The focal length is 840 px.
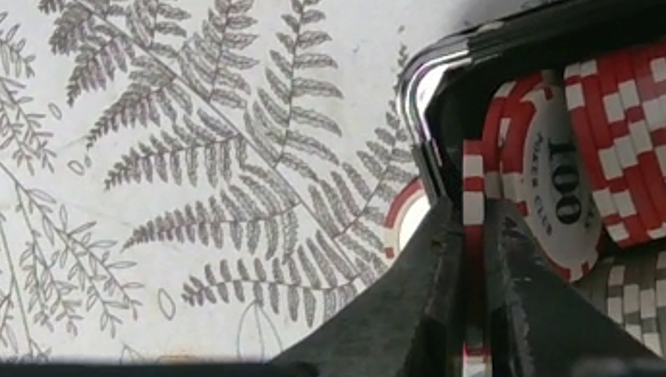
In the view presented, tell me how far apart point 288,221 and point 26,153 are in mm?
81

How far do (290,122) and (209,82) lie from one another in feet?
0.081

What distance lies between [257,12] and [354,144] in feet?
0.138

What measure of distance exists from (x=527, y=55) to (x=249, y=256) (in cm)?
10.8

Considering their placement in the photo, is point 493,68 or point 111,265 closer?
point 493,68

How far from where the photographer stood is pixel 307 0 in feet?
0.698

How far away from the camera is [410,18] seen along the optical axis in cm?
20.5

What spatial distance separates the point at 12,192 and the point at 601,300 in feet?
0.579

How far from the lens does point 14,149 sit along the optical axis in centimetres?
25.8

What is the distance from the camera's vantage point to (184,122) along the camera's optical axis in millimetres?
236

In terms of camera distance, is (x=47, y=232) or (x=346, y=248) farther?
(x=47, y=232)

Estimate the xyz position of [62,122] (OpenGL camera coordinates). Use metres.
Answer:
(-0.074, 0.019, -0.250)

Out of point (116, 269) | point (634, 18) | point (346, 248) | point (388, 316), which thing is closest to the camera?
point (388, 316)

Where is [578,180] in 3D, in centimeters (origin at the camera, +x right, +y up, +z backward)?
(4.9, 0.1, -16.2)

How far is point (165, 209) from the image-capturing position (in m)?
0.246

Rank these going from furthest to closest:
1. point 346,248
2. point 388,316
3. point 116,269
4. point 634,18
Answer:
point 116,269 → point 346,248 → point 634,18 → point 388,316

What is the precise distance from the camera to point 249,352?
251 millimetres

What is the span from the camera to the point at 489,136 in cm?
16.0

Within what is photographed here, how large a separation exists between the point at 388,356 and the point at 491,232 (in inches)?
1.77

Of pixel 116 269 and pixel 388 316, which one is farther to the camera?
pixel 116 269

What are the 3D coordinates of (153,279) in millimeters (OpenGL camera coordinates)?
(-50, -25, -255)

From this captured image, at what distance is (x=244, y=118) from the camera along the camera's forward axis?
229mm

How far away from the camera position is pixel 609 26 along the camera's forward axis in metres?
0.159
